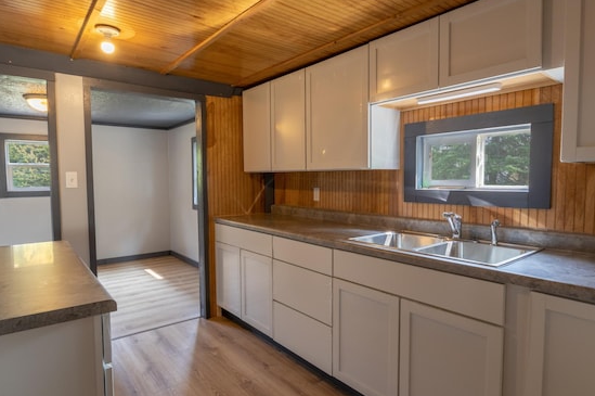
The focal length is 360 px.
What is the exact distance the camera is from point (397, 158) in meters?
2.47

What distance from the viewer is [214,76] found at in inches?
126

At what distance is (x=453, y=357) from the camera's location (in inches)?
61.4

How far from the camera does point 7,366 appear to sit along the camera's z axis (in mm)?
1010

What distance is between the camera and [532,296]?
4.29ft

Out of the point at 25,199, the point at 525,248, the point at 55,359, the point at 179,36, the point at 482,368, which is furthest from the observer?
the point at 25,199

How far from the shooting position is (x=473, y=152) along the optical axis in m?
2.19

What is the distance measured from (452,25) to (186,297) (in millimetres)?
3504

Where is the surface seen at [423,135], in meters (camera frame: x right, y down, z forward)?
(0.82, -0.41, 2.35)

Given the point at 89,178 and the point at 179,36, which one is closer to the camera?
the point at 179,36

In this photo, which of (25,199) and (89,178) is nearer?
(89,178)

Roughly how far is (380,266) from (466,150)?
3.17 feet

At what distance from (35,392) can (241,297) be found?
6.73ft

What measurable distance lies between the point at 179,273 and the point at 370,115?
3700 millimetres

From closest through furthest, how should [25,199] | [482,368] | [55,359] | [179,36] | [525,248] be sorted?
1. [55,359]
2. [482,368]
3. [525,248]
4. [179,36]
5. [25,199]

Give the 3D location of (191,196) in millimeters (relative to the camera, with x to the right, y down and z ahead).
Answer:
(-1544, -13, 5368)

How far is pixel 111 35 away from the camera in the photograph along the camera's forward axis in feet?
7.13

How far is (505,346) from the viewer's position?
4.57 ft

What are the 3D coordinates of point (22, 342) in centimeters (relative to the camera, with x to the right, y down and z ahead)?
(-76, 40, 103)

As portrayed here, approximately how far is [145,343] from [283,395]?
1329mm

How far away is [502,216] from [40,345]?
2.11 m

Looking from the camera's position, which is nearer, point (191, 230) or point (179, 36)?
point (179, 36)

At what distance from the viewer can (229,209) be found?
3.52 meters
